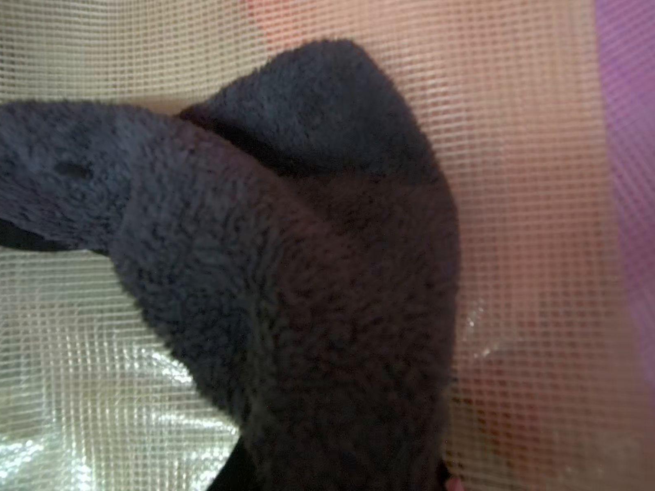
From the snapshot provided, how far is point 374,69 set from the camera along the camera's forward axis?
85 mm

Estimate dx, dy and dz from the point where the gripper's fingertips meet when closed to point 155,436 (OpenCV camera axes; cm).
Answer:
(-6.0, 1.3, 0.1)

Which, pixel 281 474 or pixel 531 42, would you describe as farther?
pixel 531 42

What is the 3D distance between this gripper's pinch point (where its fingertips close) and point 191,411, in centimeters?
4.8

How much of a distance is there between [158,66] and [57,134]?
0.046 meters

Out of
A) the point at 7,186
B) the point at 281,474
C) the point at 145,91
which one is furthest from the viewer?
the point at 145,91

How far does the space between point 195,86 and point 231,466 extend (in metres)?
0.111

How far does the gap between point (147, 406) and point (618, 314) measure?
0.506ft

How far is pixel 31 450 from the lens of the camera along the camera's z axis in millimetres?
95

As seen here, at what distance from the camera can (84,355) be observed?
95mm

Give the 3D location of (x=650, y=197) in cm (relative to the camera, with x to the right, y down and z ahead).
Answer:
(9.6, -1.3, 8.2)

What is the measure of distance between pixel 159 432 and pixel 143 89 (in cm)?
11.7

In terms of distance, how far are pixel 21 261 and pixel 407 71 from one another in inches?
5.98

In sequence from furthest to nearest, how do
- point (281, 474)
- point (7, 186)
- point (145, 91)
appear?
1. point (145, 91)
2. point (7, 186)
3. point (281, 474)

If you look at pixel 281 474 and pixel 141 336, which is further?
pixel 141 336

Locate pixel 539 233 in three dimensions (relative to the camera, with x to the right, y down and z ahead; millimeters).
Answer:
(65, -3, 85)

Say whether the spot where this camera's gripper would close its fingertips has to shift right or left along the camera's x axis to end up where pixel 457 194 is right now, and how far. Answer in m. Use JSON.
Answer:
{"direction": "right", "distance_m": 0.042}

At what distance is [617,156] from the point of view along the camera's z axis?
8.4cm

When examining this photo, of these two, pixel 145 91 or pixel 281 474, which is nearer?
pixel 281 474

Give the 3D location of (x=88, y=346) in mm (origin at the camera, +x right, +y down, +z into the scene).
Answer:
(-84, 33, 95)

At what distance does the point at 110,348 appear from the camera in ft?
0.313

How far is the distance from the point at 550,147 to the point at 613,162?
0.059 ft

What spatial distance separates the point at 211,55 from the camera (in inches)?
3.93

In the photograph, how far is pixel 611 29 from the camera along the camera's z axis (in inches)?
3.38

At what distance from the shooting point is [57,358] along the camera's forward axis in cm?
9.5

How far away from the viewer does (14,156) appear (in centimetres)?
7.5

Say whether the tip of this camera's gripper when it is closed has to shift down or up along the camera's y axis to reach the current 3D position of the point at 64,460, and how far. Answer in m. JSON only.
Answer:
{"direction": "down", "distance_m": 0.020}
